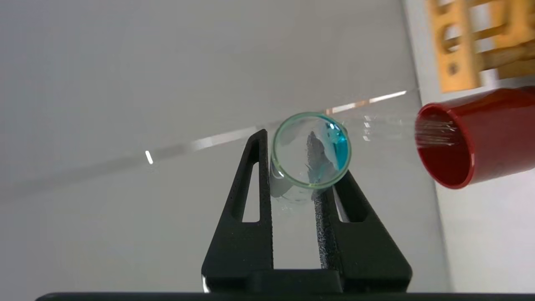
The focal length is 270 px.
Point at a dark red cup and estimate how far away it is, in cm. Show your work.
Pixel: (487, 153)
Opposite edges: (471, 96), (488, 179)
Apparent size = √((488 - 471)² + (179 - 96)²) = 85 px
True size ≈ 7.3 cm
Depth = focal length × true size / apparent size = 270 × 7.3 / 85 = 23.2 cm
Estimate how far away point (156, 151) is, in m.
0.42
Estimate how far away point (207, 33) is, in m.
0.40
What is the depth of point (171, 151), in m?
0.42
